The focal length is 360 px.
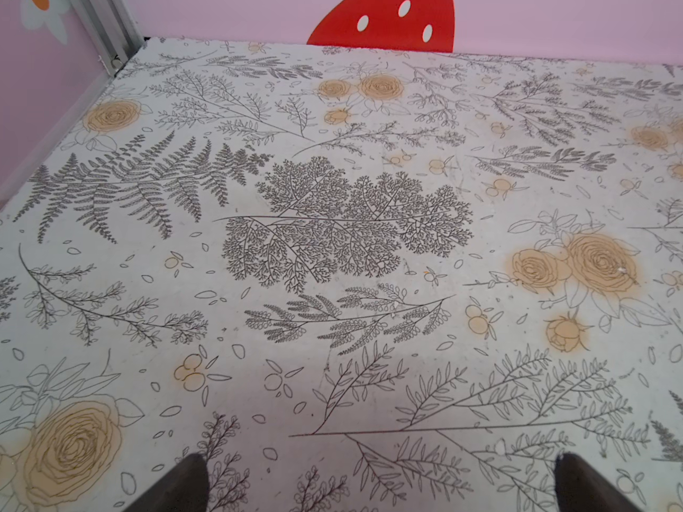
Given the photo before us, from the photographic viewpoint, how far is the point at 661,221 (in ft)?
0.69

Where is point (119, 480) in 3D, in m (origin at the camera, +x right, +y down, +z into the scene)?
(-0.090, 0.087, 0.156)

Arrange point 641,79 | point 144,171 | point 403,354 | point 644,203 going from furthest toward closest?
point 641,79
point 144,171
point 644,203
point 403,354

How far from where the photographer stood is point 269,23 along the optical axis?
39.3 cm

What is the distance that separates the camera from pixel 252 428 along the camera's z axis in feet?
0.53

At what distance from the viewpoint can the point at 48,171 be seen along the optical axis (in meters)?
0.28

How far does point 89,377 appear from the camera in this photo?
0.18m

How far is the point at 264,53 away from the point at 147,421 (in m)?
0.32

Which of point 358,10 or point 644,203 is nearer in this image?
point 644,203

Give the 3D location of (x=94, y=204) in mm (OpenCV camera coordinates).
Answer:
(-157, -30, 254)

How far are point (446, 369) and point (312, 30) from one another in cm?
36.3

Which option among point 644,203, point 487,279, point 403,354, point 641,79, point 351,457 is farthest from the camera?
point 641,79

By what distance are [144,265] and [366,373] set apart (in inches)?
5.62

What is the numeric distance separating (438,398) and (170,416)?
0.12 metres

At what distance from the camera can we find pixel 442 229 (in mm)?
219

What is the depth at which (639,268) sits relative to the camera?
7.48 inches

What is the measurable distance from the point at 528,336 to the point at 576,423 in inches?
1.69

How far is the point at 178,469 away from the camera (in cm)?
8.9

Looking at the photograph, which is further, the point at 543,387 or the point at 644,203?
the point at 644,203

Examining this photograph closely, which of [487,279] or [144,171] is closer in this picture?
[487,279]

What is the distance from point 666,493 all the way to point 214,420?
0.20 metres

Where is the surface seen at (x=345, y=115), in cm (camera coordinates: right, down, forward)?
(0.5, -10.7, 29.7)

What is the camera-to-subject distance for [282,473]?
150 millimetres
